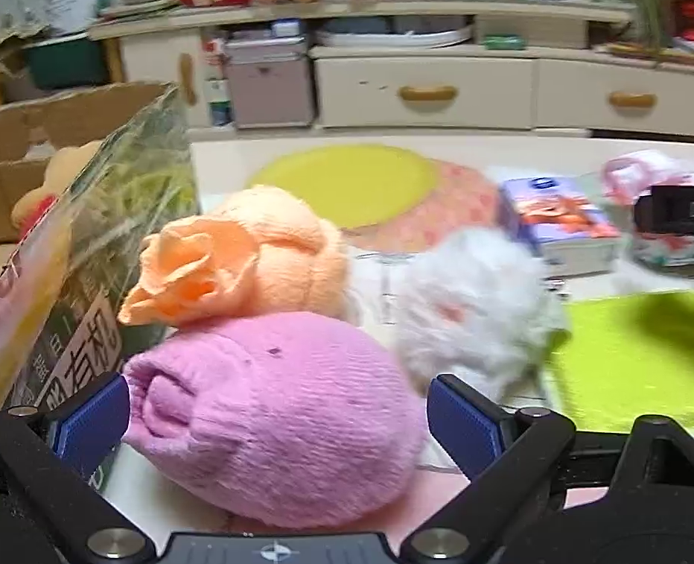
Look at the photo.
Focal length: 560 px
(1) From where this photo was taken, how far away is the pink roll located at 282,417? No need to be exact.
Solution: 0.15 meters
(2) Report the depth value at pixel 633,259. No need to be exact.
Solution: 0.31 meters
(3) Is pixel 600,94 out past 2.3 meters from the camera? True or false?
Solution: false
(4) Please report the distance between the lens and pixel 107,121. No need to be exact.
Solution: 0.30 meters
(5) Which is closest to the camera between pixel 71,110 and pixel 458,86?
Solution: pixel 71,110
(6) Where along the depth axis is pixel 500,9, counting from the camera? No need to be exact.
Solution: 1.11 meters
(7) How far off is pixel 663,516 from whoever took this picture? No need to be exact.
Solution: 0.06 meters
